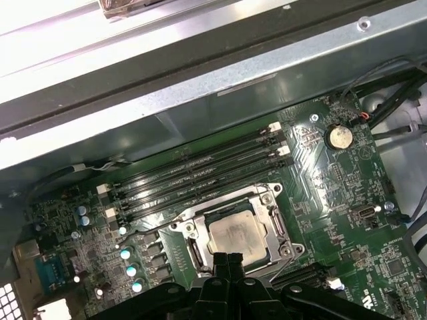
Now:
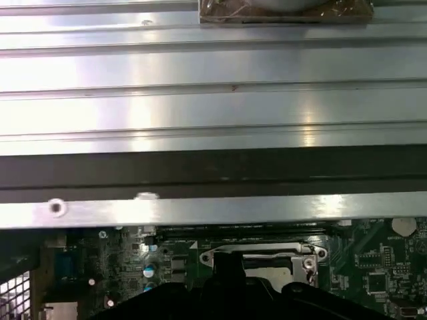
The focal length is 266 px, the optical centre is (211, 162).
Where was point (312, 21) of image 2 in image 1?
out of view
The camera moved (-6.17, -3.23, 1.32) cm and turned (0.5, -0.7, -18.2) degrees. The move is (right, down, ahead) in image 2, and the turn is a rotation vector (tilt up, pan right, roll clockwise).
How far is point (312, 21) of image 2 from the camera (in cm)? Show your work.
Match in image 1: out of view, so can't triangulate
Estimated depth ≈ 24.2 cm
